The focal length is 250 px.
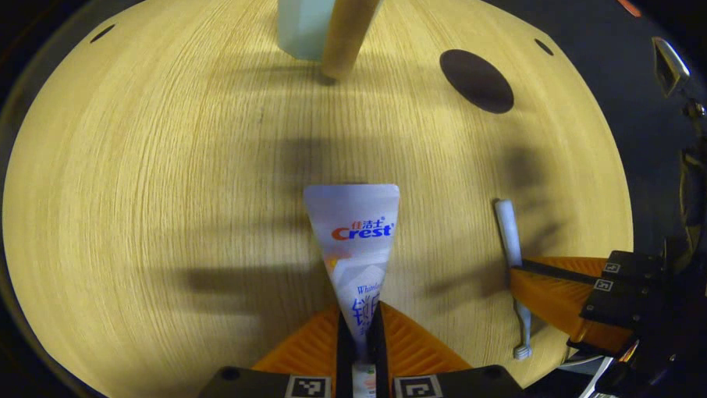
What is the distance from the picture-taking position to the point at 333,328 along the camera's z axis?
9.7 cm

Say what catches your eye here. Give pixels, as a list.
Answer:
- cup (322,6)

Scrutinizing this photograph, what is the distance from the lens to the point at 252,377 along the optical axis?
0.175 feet

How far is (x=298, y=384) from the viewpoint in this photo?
53 mm

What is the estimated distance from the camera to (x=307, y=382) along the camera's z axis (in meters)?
0.054

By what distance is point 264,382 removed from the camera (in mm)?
52
